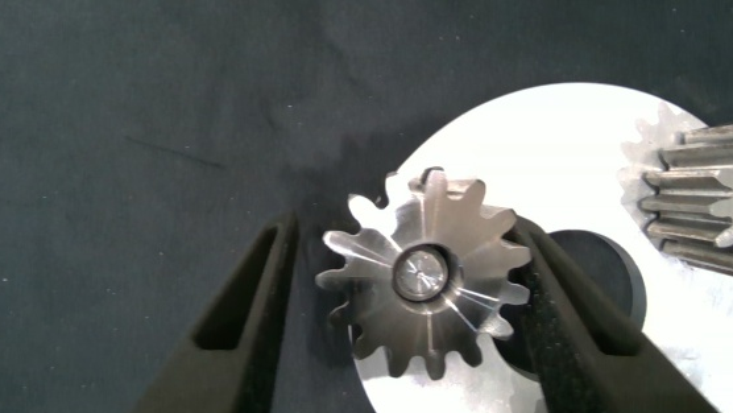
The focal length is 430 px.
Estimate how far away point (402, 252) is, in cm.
10.1
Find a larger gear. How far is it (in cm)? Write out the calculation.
Pixel: (423, 276)
Endpoints: (332, 313), (504, 240)
Apparent size = √((504 − 332)² + (313 − 240)²) = 187 px
True size ≈ 4.5 cm
Depth = focal length × true size ÷ apparent size = 430 × 4.5 ÷ 187 = 10.3 cm
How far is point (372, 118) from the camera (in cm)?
13.2
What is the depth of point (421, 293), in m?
0.104
